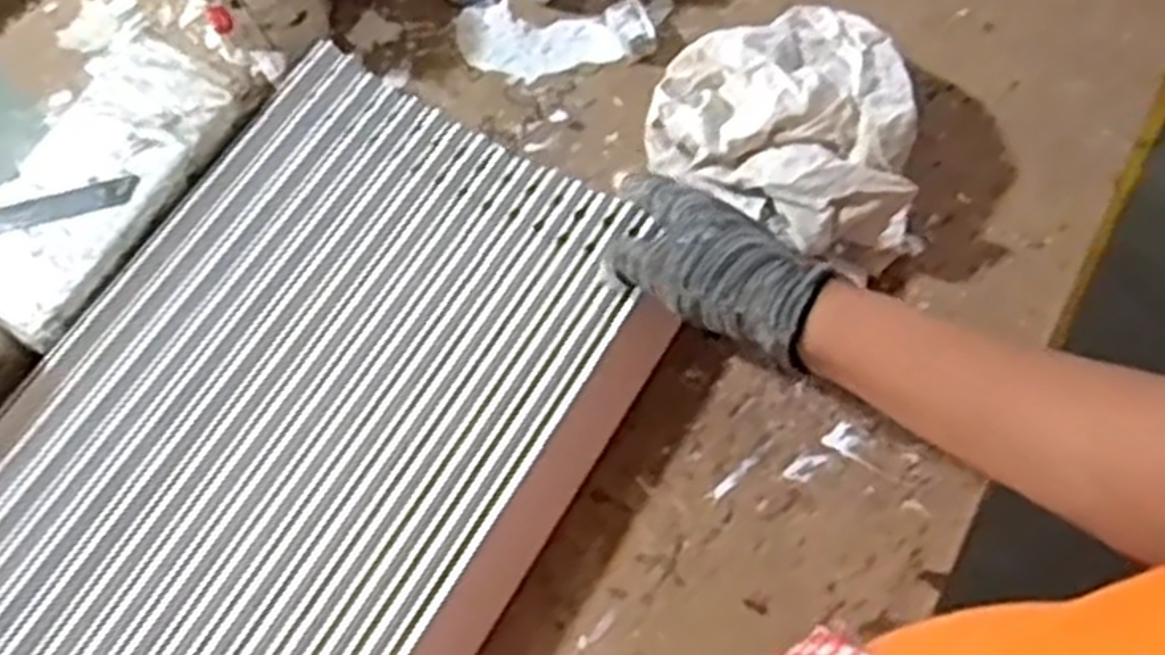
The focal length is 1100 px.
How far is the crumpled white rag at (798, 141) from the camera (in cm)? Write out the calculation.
Edge pixels: (644, 141), (915, 141)
Real size ~ 16.5 cm
Size in pixels = 915 - 644 = 271 px
Depth = focal length * real size / size in pixels = 1100 * 16.5 / 271 = 67.0 cm
